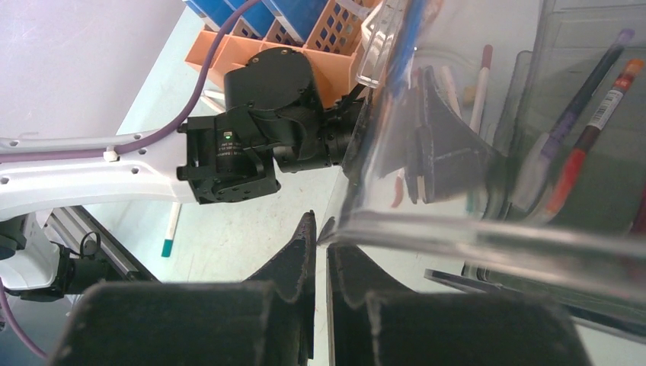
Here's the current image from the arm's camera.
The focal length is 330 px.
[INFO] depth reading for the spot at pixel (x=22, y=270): 42.7 cm
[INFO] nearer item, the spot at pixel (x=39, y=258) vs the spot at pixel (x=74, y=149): the spot at pixel (x=74, y=149)
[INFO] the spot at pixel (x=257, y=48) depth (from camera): 50.2 cm
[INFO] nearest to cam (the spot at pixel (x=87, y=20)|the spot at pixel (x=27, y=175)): the spot at pixel (x=27, y=175)
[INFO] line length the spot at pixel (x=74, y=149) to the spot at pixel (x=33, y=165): 3.1 cm
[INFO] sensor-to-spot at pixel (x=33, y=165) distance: 26.7 cm
